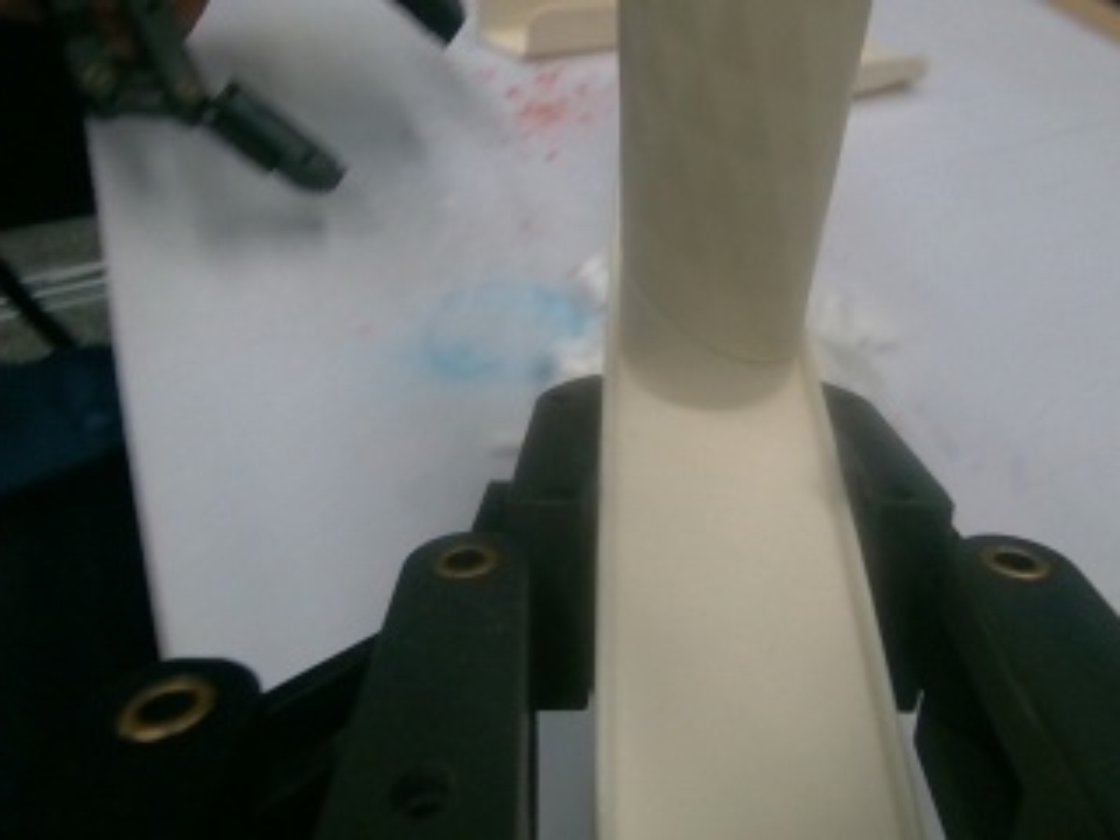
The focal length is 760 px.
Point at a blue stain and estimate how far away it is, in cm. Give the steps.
Position in the image: (495, 327)
Edge pixels: (421, 334), (586, 334)
Size in the image = 586 - 421 = 165 px
Physical size: about 5.0 cm
Distance from the camera = focal length * physical size / size in the image = 760 * 5.0 / 165 = 23.0 cm
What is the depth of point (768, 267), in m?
0.088
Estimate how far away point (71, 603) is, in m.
0.212
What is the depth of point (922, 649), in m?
0.077
